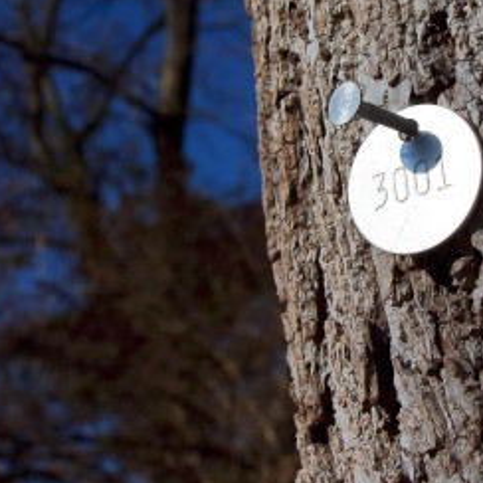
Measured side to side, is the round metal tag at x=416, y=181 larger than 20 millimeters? Yes.
